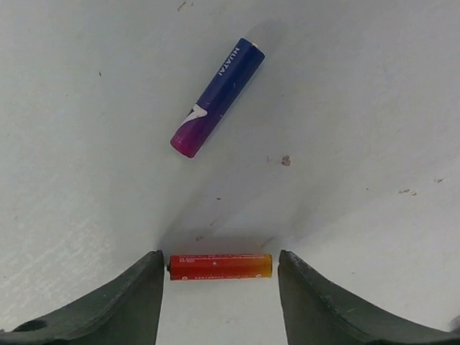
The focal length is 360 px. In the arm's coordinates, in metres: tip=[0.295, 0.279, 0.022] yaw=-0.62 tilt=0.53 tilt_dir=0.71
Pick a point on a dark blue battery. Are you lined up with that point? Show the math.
Dark blue battery: at (244, 60)
Going straight down, the gripper lands at: (219, 256)
Error right in the image ≈ 0.008 m
Error up in the image ≈ 0.075 m
Image right, in the arm's axes = (cos(yaw), sin(yaw)) = (cos(-0.62), sin(-0.62)) = (0.814, -0.581)
Image up, in the arm's axes = (-sin(yaw), cos(yaw)) = (0.581, 0.814)
Move = error right · image right + error up · image up = 0.008 · (0.814, -0.581) + 0.075 · (0.581, 0.814) = (0.050, 0.056) m
Goal = tip + move = (0.295, 0.279) + (0.050, 0.056) = (0.345, 0.335) m
Length of the move = √(0.050² + 0.056²) = 0.075 m
Lined up (within 0.02 m)? 0.075 ≥ 0.02, so no
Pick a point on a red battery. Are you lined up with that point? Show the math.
Red battery: at (210, 267)
Going straight down, the gripper lands at: (219, 256)
Error right in the image ≈ -0.004 m
Error up in the image ≈ -0.004 m
Image right, in the arm's axes = (cos(yaw), sin(yaw)) = (cos(-0.62), sin(-0.62)) = (0.814, -0.581)
Image up, in the arm's axes = (-sin(yaw), cos(yaw)) = (0.581, 0.814)
Move = error right · image right + error up · image up = -0.004 · (0.814, -0.581) + (-0.004) · (0.581, 0.814) = (-0.006, -0.001) m
Goal = tip + move = (0.295, 0.279) + (-0.006, -0.001) = (0.289, 0.278) m
Length of the move = √((-0.006)² + (-0.001)²) = 0.006 m
Lined up (within 0.02 m)? 0.006 < 0.02, so yes
